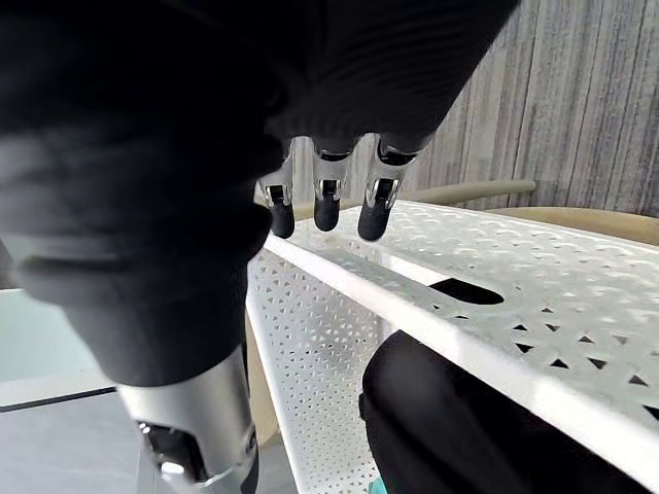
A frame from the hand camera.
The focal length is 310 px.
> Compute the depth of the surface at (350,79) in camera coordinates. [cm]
6.3 centimeters
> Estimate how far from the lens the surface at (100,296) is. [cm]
5.5 centimeters
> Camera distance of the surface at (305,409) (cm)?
36.6 centimeters
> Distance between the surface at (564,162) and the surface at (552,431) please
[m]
0.663 meters
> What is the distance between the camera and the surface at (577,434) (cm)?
7.7 centimeters
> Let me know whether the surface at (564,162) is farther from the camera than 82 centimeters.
nope
